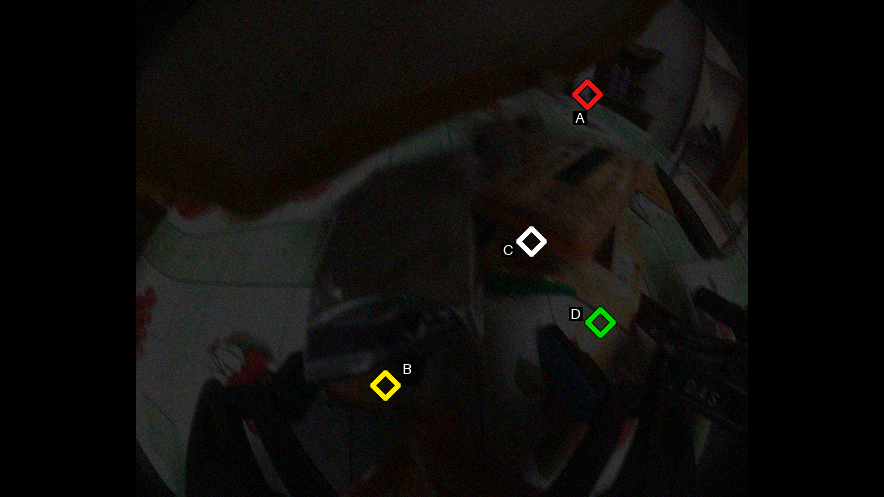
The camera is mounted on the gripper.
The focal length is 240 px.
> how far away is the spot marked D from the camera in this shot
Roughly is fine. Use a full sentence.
The camera sees the spot marked D at a depth of 114 mm.
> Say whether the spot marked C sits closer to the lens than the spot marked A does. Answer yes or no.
Yes.
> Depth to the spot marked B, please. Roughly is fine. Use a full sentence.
The spot marked B lies at roughly 78 mm from the camera.
